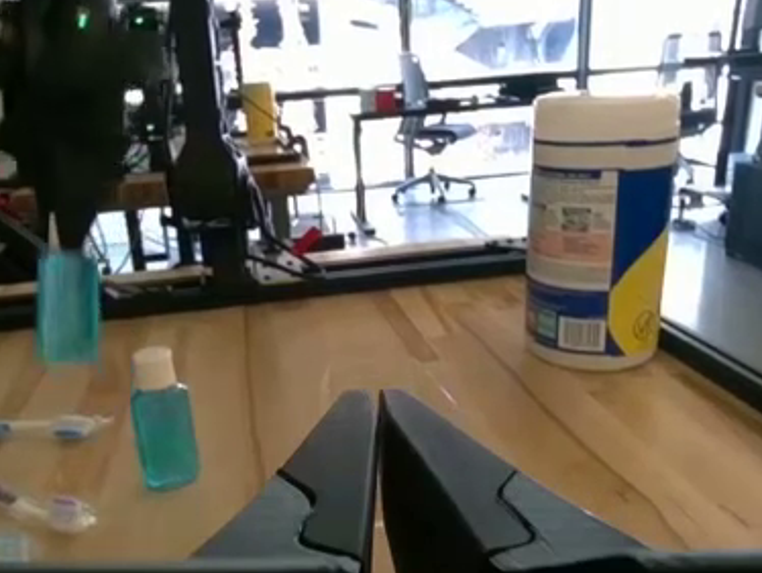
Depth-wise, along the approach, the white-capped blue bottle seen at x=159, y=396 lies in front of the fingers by 25.7 cm.
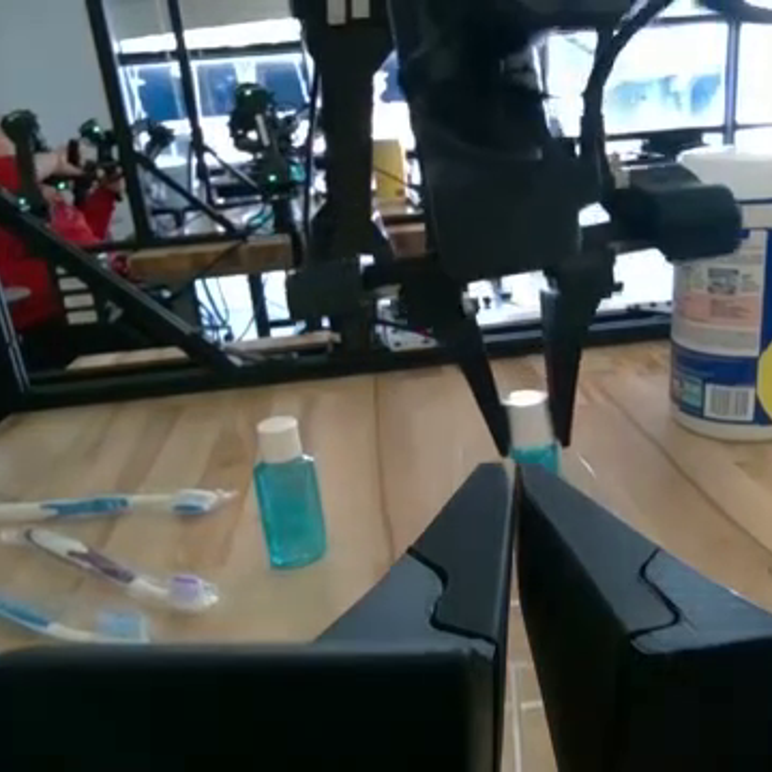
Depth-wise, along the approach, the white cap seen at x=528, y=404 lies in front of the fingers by 18.2 cm.
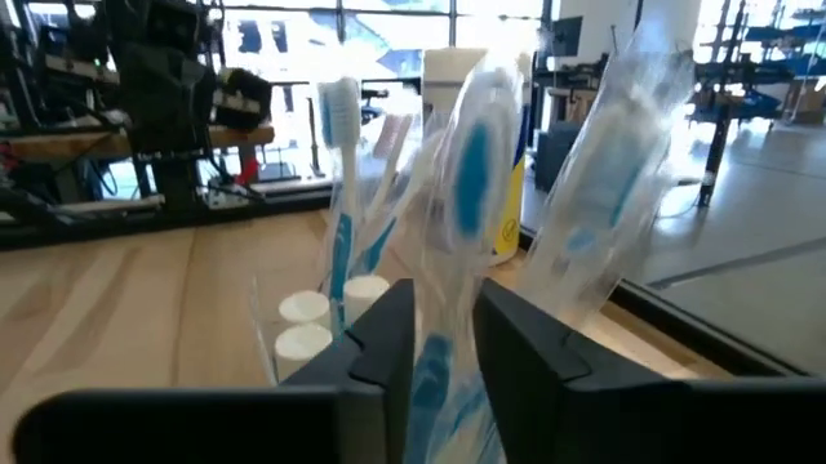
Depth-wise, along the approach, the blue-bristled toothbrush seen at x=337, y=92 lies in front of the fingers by 9.1 cm.
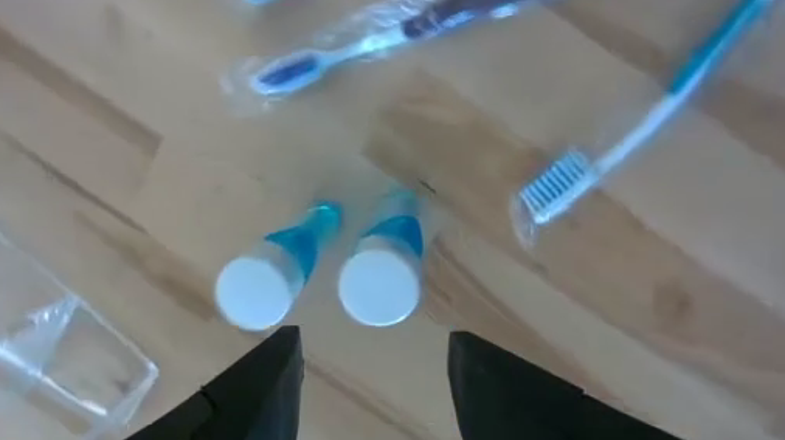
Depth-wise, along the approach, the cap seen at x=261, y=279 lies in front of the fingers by 4.1 cm.
